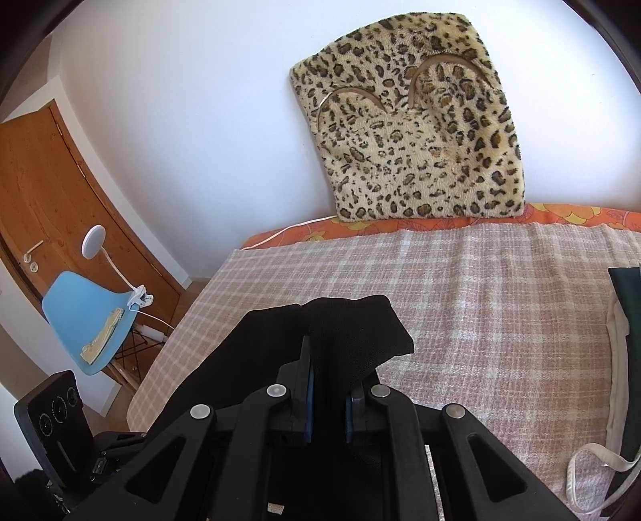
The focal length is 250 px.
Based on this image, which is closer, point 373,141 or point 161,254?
point 373,141

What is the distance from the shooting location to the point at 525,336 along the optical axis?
178 mm

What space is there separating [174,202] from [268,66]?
0.84m

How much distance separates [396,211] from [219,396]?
0.39 metres

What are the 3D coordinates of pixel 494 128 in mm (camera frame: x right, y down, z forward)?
(247, -212, 243)

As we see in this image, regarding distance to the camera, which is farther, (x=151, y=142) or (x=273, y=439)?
(x=151, y=142)

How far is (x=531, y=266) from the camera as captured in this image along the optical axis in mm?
225

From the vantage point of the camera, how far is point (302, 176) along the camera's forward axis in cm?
59.1

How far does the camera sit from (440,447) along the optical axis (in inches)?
2.26

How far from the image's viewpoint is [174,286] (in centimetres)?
157.4

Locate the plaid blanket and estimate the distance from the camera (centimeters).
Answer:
(481,289), 24.6 centimeters

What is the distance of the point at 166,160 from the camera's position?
0.75 meters

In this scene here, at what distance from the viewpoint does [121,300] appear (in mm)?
770

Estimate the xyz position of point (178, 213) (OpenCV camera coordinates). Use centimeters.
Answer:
(-70.1, -30.8, 102.8)

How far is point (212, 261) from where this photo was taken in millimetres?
1237

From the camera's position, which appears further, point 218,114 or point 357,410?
point 218,114

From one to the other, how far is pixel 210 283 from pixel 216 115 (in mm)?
466

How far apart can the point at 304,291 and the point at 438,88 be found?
390 millimetres
